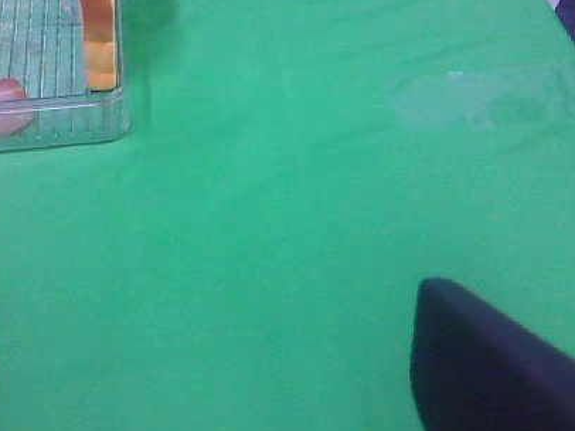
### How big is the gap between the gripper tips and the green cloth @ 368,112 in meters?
0.374

